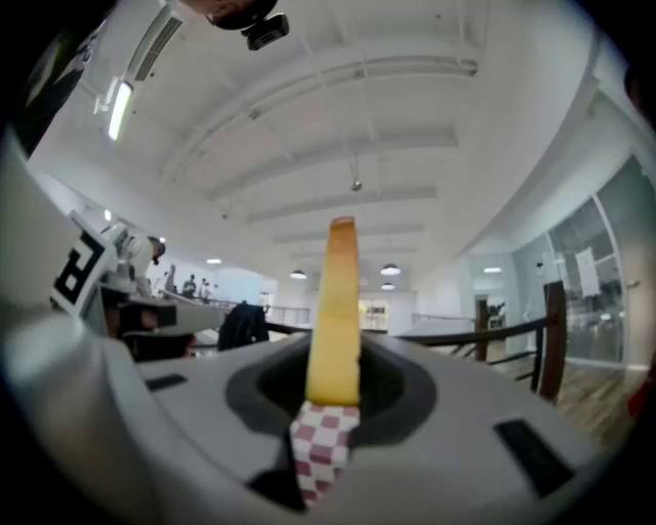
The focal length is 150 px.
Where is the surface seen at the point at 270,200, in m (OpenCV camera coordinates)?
(-1.628, -1.599, 3.869)

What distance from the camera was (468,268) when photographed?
8.818ft

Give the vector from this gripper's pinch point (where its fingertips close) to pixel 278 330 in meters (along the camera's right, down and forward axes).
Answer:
(-0.407, 0.513, 1.025)

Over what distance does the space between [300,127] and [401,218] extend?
3.343 meters

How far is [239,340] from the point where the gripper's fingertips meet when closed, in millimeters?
1078

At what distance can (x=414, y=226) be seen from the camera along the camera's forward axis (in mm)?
4244

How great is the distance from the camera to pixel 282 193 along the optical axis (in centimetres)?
360.8

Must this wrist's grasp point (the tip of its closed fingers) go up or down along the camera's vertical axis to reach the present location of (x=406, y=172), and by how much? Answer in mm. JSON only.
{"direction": "up", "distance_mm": 1779}

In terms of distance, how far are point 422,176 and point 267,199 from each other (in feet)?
12.379

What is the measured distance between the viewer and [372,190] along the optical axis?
328.1 centimetres

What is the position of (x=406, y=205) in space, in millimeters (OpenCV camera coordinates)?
(1882, -1337, 3485)

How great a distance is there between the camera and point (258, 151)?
2358 millimetres

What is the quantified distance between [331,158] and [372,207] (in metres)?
1.813

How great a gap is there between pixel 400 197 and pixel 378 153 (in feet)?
4.595

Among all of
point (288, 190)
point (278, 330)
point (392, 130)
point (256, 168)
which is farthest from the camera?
point (288, 190)

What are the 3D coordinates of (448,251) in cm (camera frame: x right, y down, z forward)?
(246.8, -16.4, 277.0)

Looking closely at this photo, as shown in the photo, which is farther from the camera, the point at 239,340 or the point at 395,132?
the point at 395,132

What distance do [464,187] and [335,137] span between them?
7.159 ft

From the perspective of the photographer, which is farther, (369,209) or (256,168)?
(369,209)

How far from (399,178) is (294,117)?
226.8 centimetres

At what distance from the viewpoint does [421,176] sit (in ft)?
8.758

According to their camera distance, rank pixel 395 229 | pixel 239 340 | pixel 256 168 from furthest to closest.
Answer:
pixel 395 229 > pixel 256 168 > pixel 239 340

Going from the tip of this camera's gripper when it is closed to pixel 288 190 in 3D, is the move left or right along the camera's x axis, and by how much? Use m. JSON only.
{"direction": "left", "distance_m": 1.008}

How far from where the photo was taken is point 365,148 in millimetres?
2143

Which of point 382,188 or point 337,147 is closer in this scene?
point 337,147

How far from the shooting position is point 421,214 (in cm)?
369.9

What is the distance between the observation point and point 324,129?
201.1 centimetres
